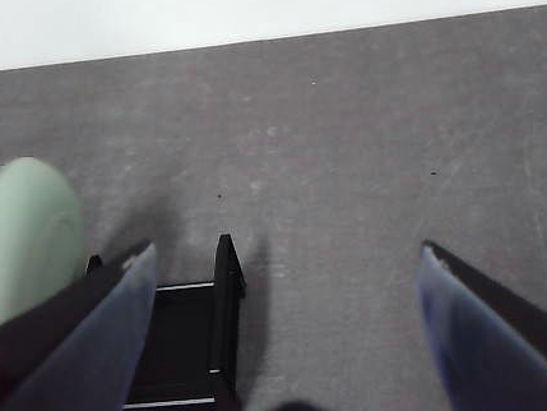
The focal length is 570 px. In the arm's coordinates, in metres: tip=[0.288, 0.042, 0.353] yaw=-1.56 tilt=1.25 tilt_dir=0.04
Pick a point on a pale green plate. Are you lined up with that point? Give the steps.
Pale green plate: at (24, 241)
Spot straight below the gripper: below the image
Offset right in the image ≈ -0.170 m
Offset up in the image ≈ 0.143 m
Image right, in the arm's axes = (cos(yaw), sin(yaw)) = (cos(-1.56), sin(-1.56)) = (0.011, -1.000)
Image up, in the arm's axes = (-sin(yaw), cos(yaw)) = (1.000, 0.011)
Move = offset right * image right + offset up * image up = -0.170 * (0.011, -1.000) + 0.143 * (1.000, 0.011) = (0.141, 0.172) m
Target = tip + move = (0.288, 0.042) + (0.141, 0.172) = (0.429, 0.214) m
Length of the move = sqrt(0.141^2 + 0.172^2) = 0.222 m
Lined up (within 0.02 m)? 0.222 >= 0.02, so no
